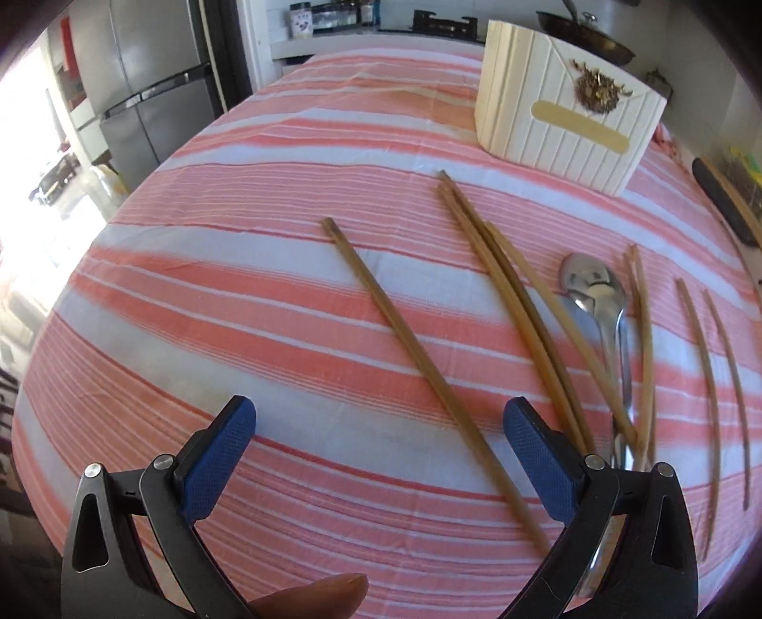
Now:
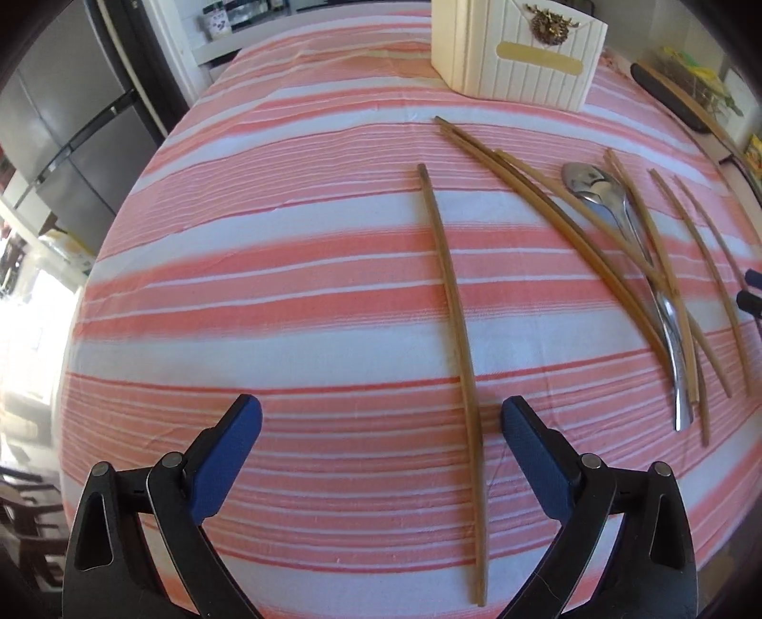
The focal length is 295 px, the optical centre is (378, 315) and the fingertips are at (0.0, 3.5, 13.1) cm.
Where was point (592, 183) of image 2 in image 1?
[592, 284]
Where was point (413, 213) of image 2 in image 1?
[352, 273]
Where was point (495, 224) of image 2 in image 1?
[442, 307]
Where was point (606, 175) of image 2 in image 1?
[613, 278]
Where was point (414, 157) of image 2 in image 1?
[393, 211]
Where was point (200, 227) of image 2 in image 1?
[183, 228]
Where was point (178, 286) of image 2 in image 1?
[145, 276]
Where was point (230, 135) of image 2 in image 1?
[249, 143]
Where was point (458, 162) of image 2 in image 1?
[438, 226]
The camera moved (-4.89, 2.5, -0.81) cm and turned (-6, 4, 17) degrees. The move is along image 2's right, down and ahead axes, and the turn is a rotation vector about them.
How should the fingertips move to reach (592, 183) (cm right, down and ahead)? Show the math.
In image 1: (592, 284)
Lens distortion: too large to triangulate
Depth by eye ~ 15.1 cm
Right of the camera ~ 15.0 cm
Down from the camera ~ -9.3 cm
Offset = (right, down, depth) - fingertips = (15.0, -9.3, 15.1) - (0.0, 3.5, 13.1) = (15.0, -12.8, 2.0) cm
Between the fingers? no
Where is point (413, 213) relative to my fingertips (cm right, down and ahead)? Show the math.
In image 1: (352, 273)
Lens distortion: small
Without the rotation = (352, 273) rotated by (6, -4, -17) degrees = (314, 254)
Shift in x = 314 - 413 = -99 px
Pixels from centre = 314 - 378 = -64 px
Depth = (focal length * move right - pixels from centre * move ahead) / shift = (295 * (-4.89) - (-64) * (-0.81)) / (-99) = (-1442.55 - 51.84) / (-99) = -1494.39 / (-99) = 15.1 cm
Right of the camera ~ 1.9 cm
Down from the camera ~ -5.5 cm
Offset = (right, down, depth) - fingertips = (1.9, -5.5, 15.1) - (0.0, 3.5, 13.1) = (1.9, -9.0, 2.0) cm
Between the fingers? no
